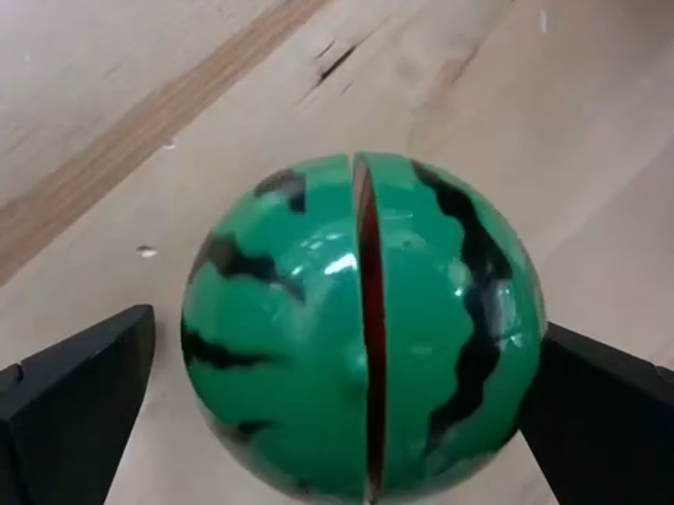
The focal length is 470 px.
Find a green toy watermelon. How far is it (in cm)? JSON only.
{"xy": [364, 318], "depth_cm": 7.0}
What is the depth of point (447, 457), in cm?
7.4
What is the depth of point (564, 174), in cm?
12.7
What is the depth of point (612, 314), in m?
0.135
